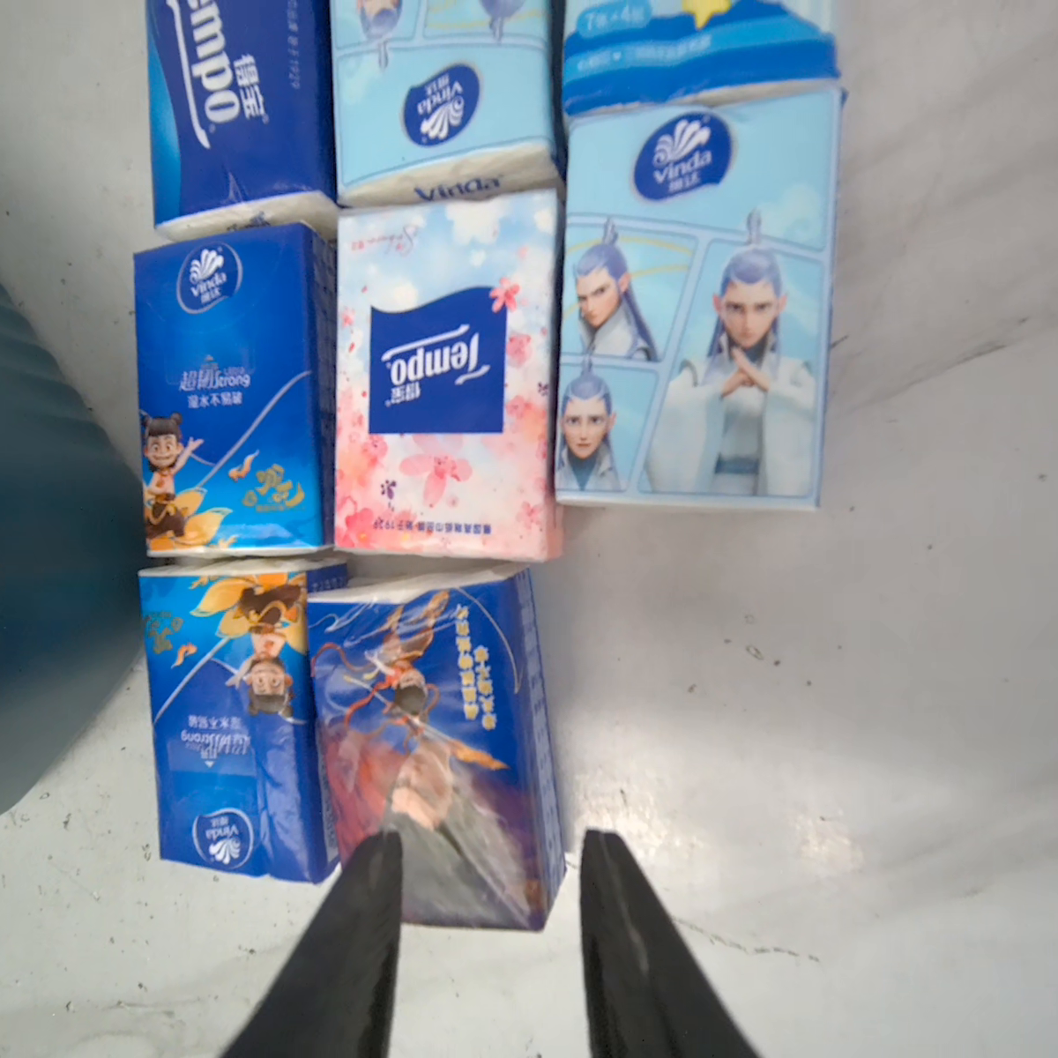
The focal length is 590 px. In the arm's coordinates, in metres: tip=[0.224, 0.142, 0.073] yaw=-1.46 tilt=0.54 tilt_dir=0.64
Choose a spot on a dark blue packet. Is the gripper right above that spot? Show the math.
Dark blue packet: at (444, 716)
Where the gripper would land: (541, 774)
Error right in the picture ~ -0.021 m
Error up in the picture ~ 0.011 m
Picture right, in the arm's axes = (cos(yaw), sin(yaw)) = (cos(-1.46), sin(-1.46)) = (0.111, -0.994)
Picture up, in the arm's axes = (-sin(yaw), cos(yaw)) = (0.994, 0.111)
Move = error right * picture right + error up * picture up = -0.021 * (0.111, -0.994) + 0.011 * (0.994, 0.111) = (0.009, 0.022) m
New position = tip + move = (0.224, 0.142) + (0.009, 0.022) = (0.233, 0.164) m
Length of the move = sqrt(0.009**2 + 0.022**2) = 0.024 m
Lined up (within 0.02 m)? 0.024 >= 0.02, so no
